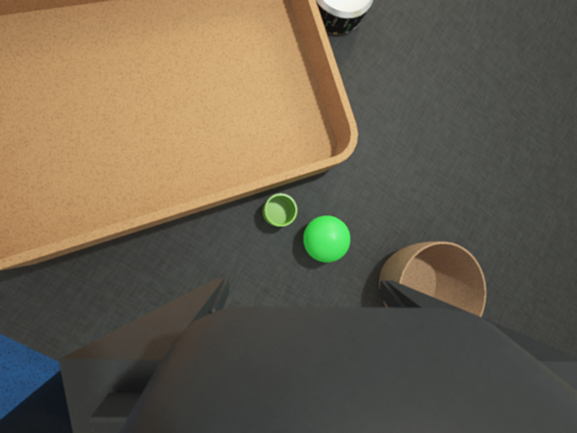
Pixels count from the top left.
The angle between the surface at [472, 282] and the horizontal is 85°.
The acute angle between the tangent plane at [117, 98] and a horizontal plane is 0°.
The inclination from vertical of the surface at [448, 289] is 20°.
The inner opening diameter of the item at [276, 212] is 3.2 centimetres.
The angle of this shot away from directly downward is 12°.
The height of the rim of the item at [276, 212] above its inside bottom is 2.3 centimetres.
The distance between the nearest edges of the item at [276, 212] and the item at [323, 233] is 1.8 centimetres.
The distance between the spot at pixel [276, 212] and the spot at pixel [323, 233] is 6.4 centimetres.
